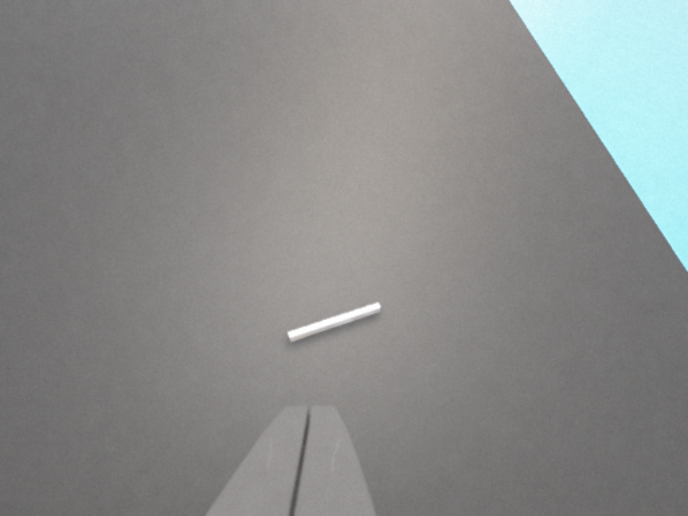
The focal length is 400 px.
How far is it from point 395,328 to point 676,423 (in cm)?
13.3

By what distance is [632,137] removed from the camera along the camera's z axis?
4.963ft

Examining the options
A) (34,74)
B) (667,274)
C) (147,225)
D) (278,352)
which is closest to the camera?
(278,352)

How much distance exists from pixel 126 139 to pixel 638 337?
1.013 feet

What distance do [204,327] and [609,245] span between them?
23.6 cm

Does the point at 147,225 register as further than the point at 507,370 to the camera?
Yes

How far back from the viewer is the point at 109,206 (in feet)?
0.697

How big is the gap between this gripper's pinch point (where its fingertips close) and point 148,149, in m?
0.202

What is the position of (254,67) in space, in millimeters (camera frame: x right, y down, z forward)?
(-69, -146, 307)

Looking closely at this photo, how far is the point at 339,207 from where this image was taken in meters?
0.233

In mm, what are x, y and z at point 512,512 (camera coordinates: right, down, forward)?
(64, 97, 152)

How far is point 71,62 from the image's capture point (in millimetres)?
282

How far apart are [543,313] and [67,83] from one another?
0.328 m

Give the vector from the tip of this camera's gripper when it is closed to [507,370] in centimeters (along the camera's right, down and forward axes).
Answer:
(8.5, 0.4, 7.2)

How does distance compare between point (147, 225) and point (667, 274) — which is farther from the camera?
point (667, 274)

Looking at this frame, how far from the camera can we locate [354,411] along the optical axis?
0.166m

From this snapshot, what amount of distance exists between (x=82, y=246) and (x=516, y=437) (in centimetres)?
21.9

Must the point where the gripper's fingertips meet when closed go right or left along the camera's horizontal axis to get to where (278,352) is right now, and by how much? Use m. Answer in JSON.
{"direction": "left", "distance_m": 0.020}

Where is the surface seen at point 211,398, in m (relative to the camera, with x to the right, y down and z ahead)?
(-0.054, 0.057, 0.162)

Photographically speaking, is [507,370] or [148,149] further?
[148,149]

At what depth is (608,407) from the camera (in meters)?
0.182

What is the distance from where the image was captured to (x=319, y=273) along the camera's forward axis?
204mm

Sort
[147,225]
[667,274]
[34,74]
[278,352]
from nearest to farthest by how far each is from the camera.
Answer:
[278,352] < [147,225] < [667,274] < [34,74]

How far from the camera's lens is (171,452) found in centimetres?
14.9

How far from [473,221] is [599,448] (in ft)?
0.422

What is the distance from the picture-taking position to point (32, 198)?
8.23 inches
